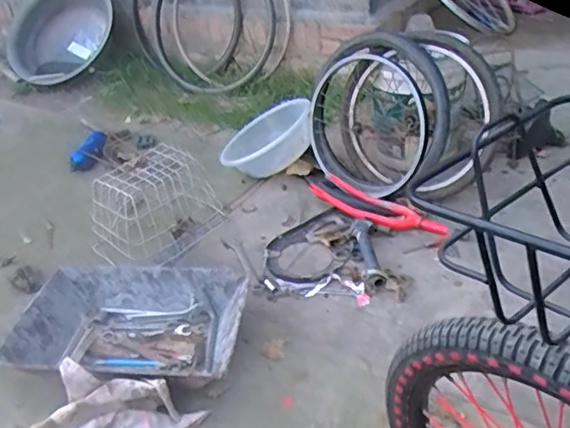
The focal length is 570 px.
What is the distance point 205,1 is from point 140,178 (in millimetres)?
1096

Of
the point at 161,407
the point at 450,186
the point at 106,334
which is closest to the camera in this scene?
the point at 161,407

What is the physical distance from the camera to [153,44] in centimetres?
230.0

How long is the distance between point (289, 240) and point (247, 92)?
3.107ft

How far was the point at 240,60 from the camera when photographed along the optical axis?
2.267 m

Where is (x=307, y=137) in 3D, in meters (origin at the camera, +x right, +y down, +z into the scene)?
(0.067, -0.225, 1.688)

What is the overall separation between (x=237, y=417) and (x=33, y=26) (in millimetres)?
1901

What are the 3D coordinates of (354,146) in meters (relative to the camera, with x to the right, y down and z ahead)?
(0.202, -0.198, 1.668)

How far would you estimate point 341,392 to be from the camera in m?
1.118

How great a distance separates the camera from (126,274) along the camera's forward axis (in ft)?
4.427

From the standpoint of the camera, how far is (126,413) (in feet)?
3.512

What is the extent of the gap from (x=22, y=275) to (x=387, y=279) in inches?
35.31

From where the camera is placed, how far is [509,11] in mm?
2385

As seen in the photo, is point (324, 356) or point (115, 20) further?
point (115, 20)

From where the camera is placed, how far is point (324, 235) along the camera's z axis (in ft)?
4.976

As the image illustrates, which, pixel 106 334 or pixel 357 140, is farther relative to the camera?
pixel 357 140

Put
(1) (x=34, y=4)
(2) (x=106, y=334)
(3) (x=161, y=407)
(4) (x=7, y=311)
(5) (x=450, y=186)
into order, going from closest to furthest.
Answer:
(3) (x=161, y=407) < (2) (x=106, y=334) < (4) (x=7, y=311) < (5) (x=450, y=186) < (1) (x=34, y=4)

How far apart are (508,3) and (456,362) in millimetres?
2227

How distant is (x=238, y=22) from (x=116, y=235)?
109.8cm

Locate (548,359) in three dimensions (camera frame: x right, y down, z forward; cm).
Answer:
(24.5, 13.5, 52.8)

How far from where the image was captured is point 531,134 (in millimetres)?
1685

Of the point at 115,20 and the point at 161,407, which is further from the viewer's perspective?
the point at 115,20

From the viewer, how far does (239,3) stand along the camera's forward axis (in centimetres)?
217.0
